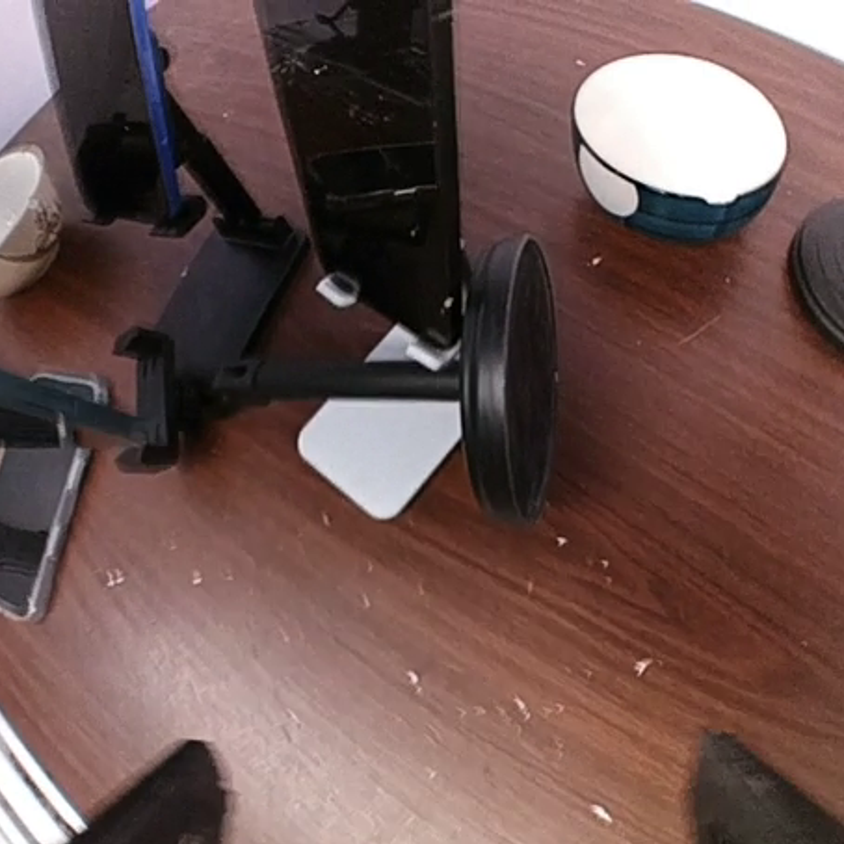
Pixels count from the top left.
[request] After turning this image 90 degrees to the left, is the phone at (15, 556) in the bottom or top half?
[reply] bottom
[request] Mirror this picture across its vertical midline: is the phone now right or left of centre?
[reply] right
